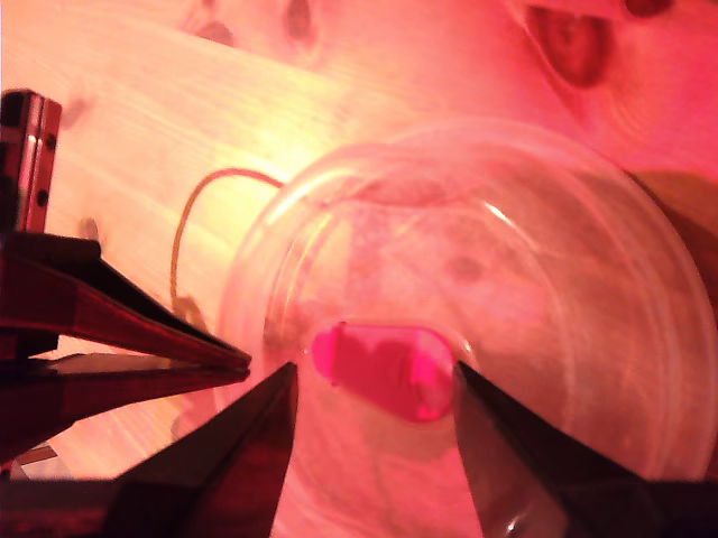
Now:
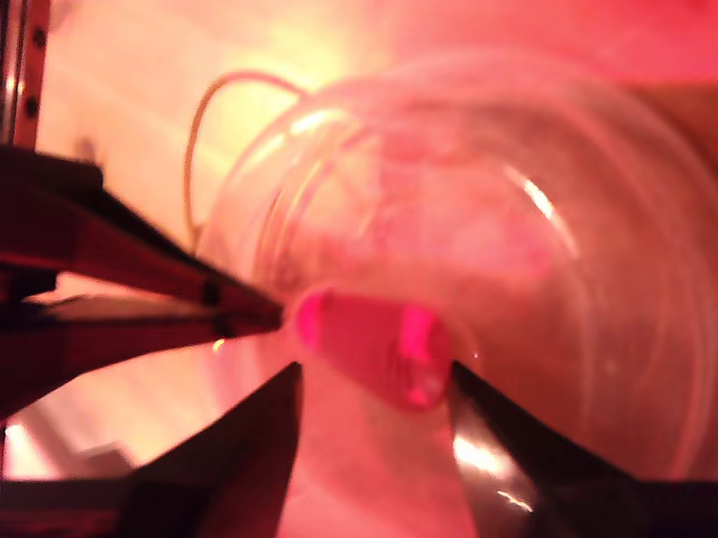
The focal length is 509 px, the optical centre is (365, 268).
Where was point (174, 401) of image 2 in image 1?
hidden
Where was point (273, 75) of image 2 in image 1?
[257, 170]
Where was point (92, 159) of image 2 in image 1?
[95, 240]
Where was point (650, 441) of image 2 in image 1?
hidden
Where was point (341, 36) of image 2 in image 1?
[314, 140]
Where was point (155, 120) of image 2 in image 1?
[154, 207]
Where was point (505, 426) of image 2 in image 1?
on the gripper
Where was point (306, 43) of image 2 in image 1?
[285, 145]
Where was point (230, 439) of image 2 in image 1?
on the gripper
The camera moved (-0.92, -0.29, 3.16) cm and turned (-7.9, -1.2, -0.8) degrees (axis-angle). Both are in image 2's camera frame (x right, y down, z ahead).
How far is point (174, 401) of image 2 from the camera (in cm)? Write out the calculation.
Same point in image 1: hidden, so can't triangulate
Depth ≈ 26.8 cm
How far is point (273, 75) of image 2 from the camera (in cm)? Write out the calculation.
Same point in image 1: (257, 170)
Lens distortion: small
Without the rotation = (257, 170) rotated by (7.9, 1.2, 0.8) degrees = (266, 94)
Shift in y = 94 − 75 = 19 px
Pixels from centre = 94 − 268 = -174 px
Depth = (focal length × move down − pixels from centre × move ahead) / shift = (509 × (-0.29) − (-174) × 3.16) / 19 = (-147.61 − (-549.84)) / 19 = 402.23 / 19 = 21.2 cm
